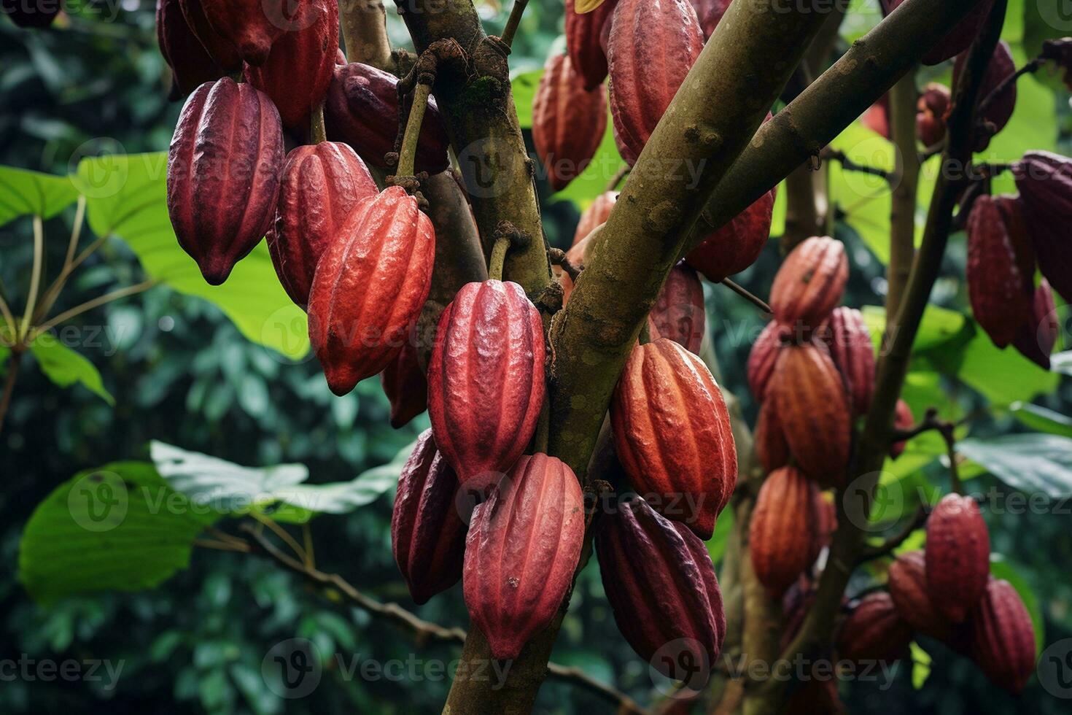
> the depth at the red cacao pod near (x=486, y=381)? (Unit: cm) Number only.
101.5
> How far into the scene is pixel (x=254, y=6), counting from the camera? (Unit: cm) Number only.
101.4
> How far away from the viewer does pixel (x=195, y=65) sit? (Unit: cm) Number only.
113.7
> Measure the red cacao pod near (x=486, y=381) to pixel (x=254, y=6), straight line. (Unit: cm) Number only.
33.1
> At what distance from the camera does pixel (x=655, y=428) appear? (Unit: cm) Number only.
107.4
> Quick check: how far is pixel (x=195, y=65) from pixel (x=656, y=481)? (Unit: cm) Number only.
52.0
